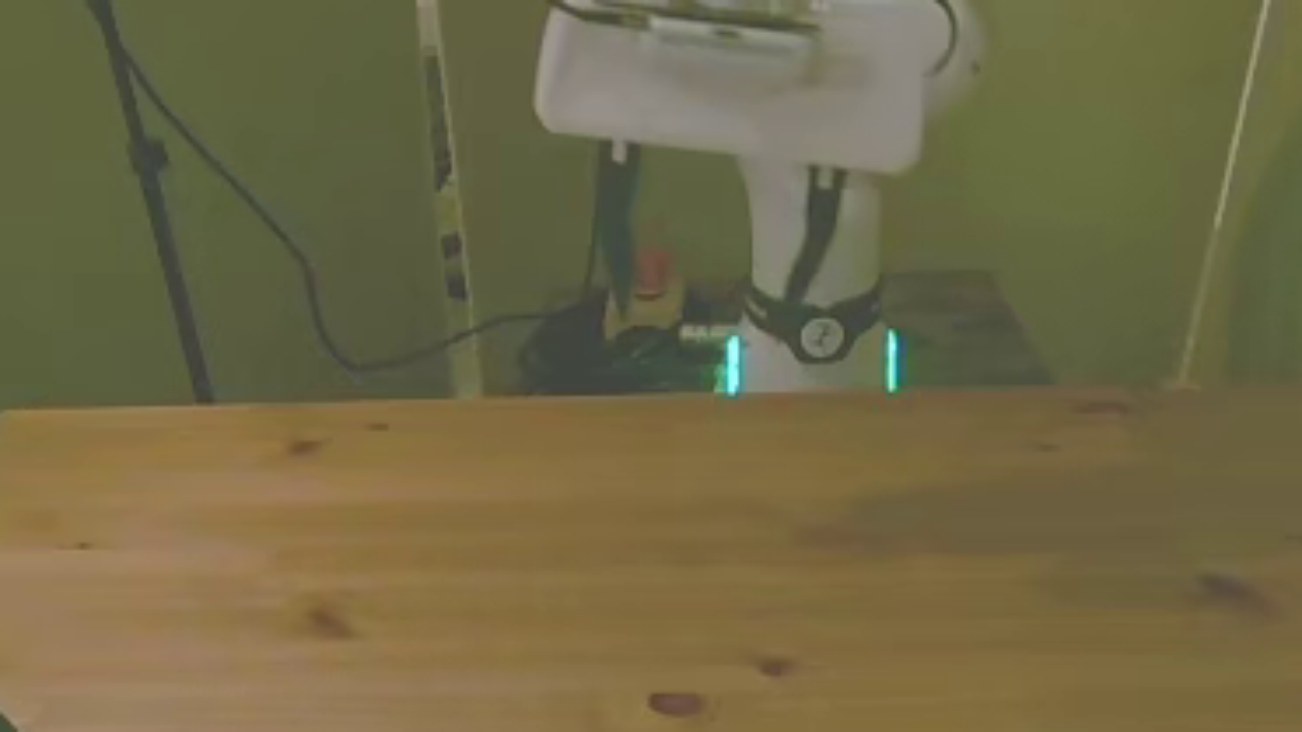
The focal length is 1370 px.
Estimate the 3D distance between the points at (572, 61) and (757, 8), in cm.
9.9
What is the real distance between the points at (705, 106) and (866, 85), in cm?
8.1
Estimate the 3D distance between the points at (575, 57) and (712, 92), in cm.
7.2
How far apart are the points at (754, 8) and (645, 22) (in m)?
0.06
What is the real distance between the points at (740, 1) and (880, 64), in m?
0.08
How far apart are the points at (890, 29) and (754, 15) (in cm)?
6.7
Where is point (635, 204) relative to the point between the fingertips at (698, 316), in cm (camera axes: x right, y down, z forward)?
-3.5, -5.6, -2.8
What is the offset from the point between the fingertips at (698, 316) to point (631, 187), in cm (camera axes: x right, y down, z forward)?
-3.7, -6.5, -3.1
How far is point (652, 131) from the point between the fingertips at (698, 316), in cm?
10.6
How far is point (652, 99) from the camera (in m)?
0.70
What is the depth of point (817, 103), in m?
0.69
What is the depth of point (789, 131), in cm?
69.6
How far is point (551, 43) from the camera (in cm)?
69.6
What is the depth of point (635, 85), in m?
0.70
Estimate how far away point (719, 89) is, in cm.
69.4
